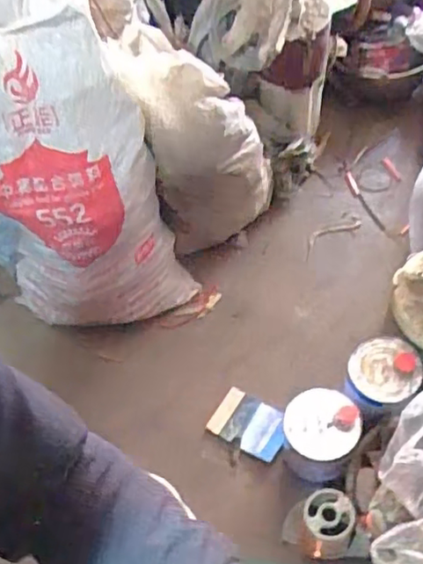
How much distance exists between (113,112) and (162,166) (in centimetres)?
35.4

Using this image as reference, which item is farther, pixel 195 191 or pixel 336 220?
pixel 336 220

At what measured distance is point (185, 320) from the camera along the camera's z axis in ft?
6.039

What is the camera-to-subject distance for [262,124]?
203.5cm

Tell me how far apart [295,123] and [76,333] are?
0.960 metres

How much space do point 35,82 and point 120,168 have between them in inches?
12.05

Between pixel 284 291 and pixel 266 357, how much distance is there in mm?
225

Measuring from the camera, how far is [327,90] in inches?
86.19

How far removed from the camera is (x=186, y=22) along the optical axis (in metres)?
2.082

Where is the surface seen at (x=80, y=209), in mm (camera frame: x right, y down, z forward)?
(-307, -169, 1483)

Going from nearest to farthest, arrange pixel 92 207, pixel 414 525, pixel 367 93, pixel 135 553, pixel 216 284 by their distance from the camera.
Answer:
pixel 135 553
pixel 414 525
pixel 92 207
pixel 216 284
pixel 367 93

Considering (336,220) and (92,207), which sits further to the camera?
(336,220)

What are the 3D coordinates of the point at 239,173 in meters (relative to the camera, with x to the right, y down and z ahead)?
(0.081, -0.307, 1.774)

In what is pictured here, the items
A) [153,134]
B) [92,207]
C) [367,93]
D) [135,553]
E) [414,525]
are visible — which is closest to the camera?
[135,553]

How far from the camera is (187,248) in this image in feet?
6.155

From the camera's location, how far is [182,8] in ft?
7.726

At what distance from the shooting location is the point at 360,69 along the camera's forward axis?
2.259 metres

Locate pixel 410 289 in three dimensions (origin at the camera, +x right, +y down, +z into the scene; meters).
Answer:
(0.471, 0.018, 1.454)

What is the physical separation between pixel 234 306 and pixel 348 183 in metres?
0.602

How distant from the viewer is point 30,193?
1.471 m

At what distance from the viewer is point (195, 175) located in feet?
5.734

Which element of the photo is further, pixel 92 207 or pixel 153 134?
pixel 153 134

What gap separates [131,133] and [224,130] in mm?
232
